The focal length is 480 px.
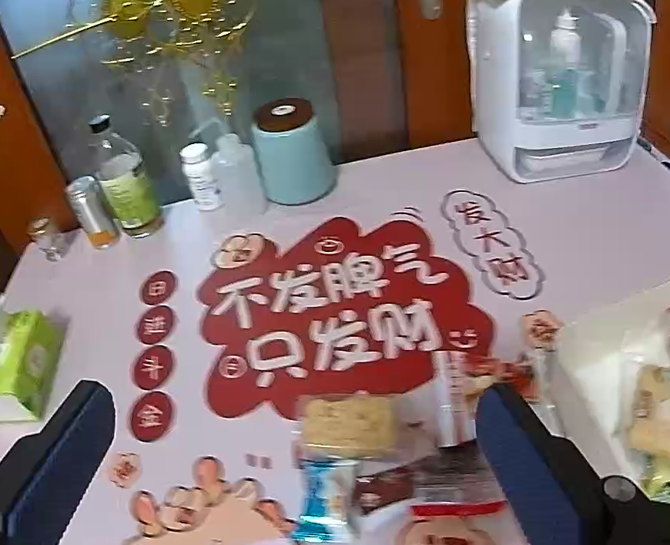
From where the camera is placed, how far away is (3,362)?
1.446 ft

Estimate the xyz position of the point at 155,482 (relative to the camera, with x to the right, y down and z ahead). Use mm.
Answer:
(-169, 207, 405)

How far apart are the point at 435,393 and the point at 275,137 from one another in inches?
15.27

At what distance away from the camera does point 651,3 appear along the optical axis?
198.9cm

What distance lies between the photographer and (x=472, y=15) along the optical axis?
59.0cm

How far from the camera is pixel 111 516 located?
37.9 cm

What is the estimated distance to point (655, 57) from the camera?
1.700 meters

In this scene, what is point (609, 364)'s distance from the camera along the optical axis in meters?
0.430

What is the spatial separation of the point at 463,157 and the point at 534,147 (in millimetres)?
148

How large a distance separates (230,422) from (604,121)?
2.068 ft

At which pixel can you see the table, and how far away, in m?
(640,229), 0.568 m

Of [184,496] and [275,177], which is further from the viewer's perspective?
[275,177]

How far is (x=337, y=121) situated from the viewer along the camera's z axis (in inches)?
30.32

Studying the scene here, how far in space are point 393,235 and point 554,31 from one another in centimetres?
37.2

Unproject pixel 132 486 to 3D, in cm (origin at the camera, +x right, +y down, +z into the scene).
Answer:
(-19.4, 21.4, 40.2)

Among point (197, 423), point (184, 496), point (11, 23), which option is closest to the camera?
point (184, 496)

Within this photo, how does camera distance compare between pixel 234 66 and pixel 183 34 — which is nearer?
pixel 183 34

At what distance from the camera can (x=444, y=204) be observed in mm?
657
